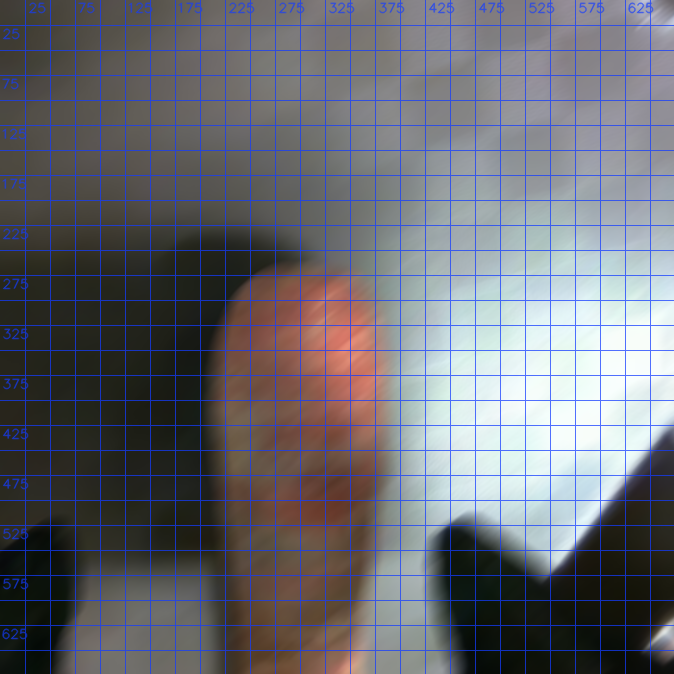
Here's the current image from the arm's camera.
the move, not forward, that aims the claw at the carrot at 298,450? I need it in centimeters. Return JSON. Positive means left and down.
{"left_cm": -0.8, "down_cm": -2.1}
